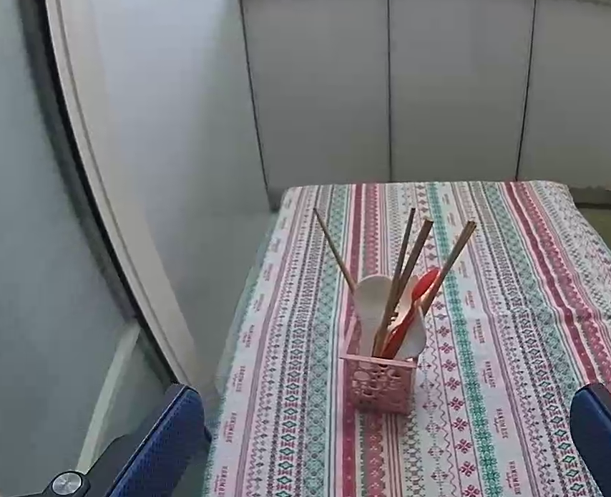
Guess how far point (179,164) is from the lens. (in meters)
approx. 0.822 m

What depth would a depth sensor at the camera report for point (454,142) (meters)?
approx. 1.244 m

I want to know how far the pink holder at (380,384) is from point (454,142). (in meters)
approx. 0.994 m

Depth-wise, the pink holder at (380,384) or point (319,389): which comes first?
the pink holder at (380,384)

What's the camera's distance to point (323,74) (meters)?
approx. 1.186 m

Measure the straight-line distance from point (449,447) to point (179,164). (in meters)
approx. 0.678 m

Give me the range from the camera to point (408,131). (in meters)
approx. 1.248 m

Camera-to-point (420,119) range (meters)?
approx. 1.220 m

